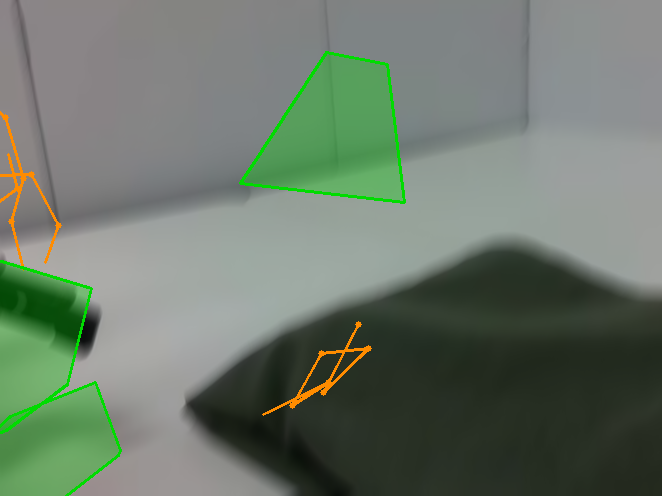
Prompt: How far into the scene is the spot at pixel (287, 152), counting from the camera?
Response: roughly 105.7 centimetres

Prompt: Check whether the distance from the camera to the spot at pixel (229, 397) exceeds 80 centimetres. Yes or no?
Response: no

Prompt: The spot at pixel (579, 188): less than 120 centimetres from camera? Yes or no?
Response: yes

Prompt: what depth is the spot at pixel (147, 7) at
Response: roughly 90.6 centimetres

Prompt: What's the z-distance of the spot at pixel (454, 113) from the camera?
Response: roughly 121.6 centimetres

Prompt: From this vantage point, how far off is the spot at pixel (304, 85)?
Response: roughly 105.0 centimetres

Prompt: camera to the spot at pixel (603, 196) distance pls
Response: roughly 80.3 centimetres

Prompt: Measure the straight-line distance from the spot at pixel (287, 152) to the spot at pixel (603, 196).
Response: roughly 44.0 centimetres

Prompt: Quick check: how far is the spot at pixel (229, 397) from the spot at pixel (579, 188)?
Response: roughly 57.3 centimetres

